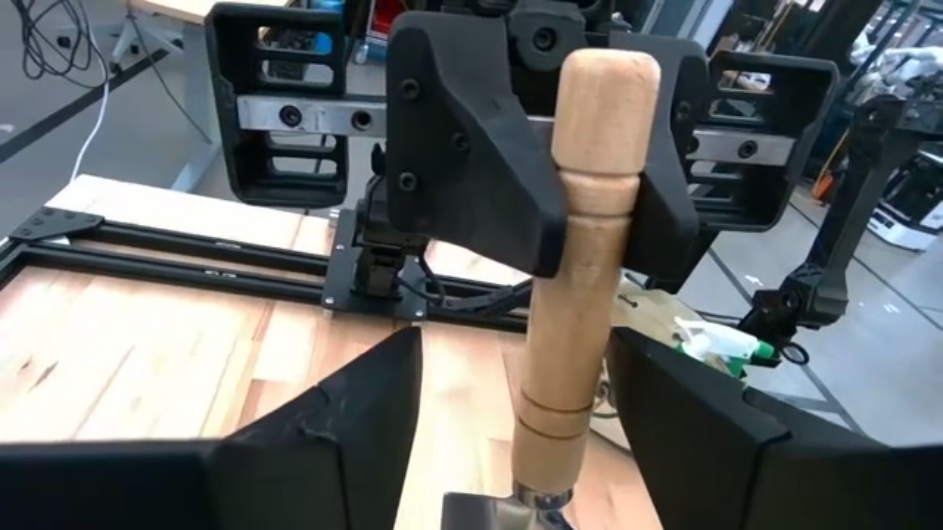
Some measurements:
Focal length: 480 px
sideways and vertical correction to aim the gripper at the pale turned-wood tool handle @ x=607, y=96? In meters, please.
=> 0.011 m to the right, then 0.055 m up.
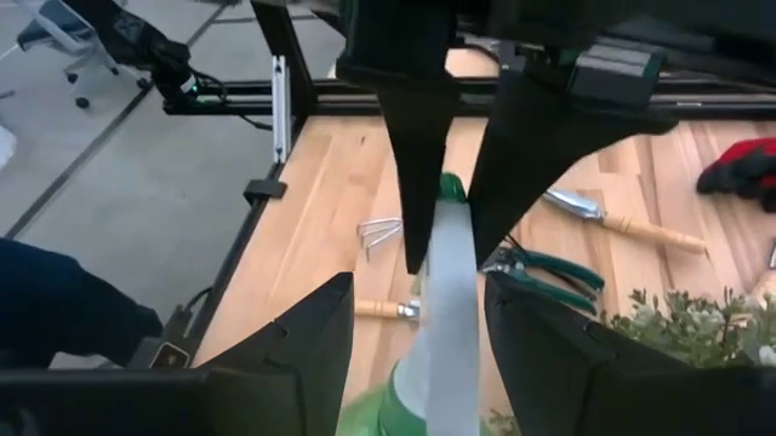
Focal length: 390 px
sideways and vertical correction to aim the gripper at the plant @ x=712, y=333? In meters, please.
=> 0.142 m to the right, then 0.057 m down.
